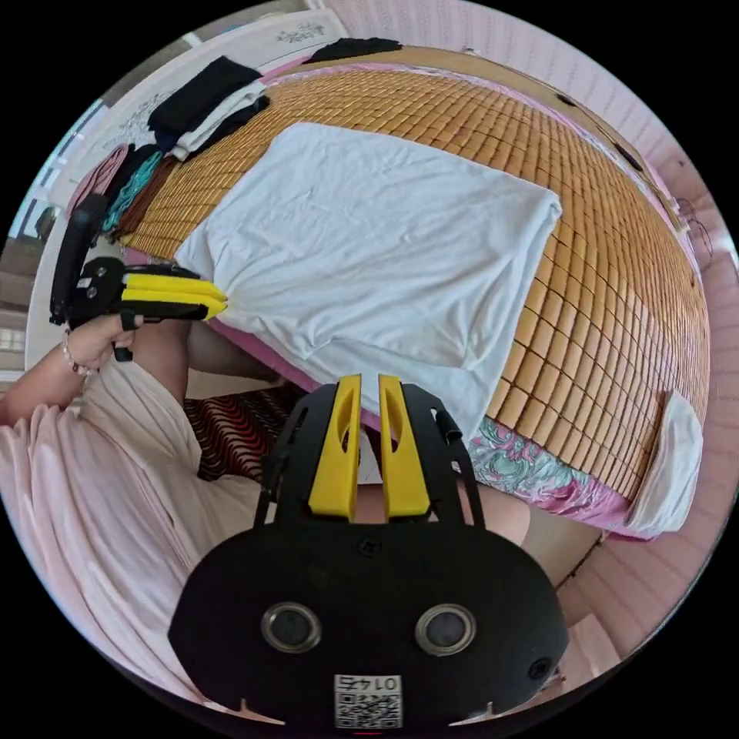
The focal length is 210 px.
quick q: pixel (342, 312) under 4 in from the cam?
No.

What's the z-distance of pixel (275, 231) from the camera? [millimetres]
224 mm.

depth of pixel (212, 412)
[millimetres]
315 mm.

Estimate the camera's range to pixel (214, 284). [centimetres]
23.3 cm.

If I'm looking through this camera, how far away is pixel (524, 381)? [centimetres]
18.9 cm.

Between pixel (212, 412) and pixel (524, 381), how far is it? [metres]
0.456 m.

